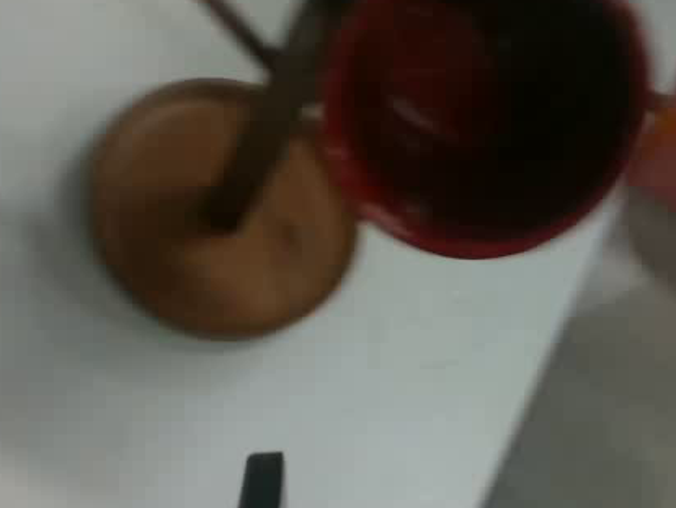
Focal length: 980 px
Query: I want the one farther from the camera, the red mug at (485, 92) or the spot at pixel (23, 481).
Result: spot at pixel (23, 481)
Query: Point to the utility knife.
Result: no utility knife in this image
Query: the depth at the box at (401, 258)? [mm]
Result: no box visible
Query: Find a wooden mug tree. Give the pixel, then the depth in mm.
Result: (219, 218), 499 mm
